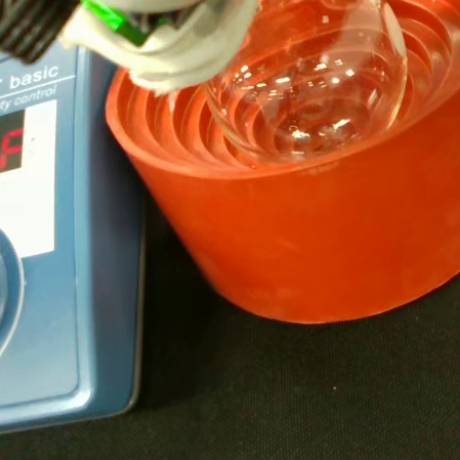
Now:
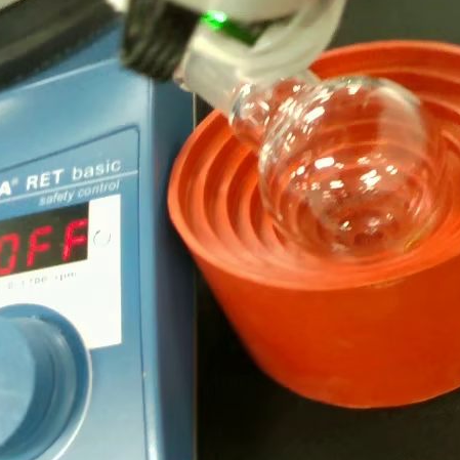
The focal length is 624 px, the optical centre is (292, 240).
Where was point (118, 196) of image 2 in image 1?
[54, 101]
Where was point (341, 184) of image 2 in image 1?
[288, 82]
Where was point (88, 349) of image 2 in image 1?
[20, 258]
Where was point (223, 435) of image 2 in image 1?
[175, 356]
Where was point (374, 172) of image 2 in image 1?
[322, 66]
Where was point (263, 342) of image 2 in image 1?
[209, 252]
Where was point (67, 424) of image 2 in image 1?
out of view
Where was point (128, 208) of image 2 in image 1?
[64, 113]
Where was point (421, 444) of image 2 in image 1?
[376, 355]
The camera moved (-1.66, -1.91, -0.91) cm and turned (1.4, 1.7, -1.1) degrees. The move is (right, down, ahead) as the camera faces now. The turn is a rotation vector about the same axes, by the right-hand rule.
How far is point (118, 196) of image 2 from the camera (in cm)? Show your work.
Match in image 1: (54, 101)
Lens distortion: small
With the camera's turn undone = (54, 101) rotated by (-1.4, -1.7, 1.1) degrees = (36, 111)
Disparity in y = 111 - 196 = -85 px
Pixels from centre = 111 - 240 = -129 px
Depth = (focal length * move down - pixels from centre * move ahead) / disparity = (624 * (-1.91) - (-129) * (-0.91)) / (-85) = (-1191.84 - 117.39) / (-85) = -1309.23 / (-85) = 15.4 cm
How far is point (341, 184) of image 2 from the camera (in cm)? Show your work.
Match in image 1: (288, 82)
Lens distortion: small
With the camera's turn undone = (288, 82) rotated by (-1.4, -1.7, 1.1) degrees = (272, 98)
Disparity in y = 98 - 184 = -86 px
Pixels from centre = 98 - 240 = -142 px
Depth = (focal length * move down - pixels from centre * move ahead) / disparity = (624 * (-1.91) - (-142) * (-0.91)) / (-86) = (-1191.84 - 129.22) / (-86) = -1321.06 / (-86) = 15.4 cm
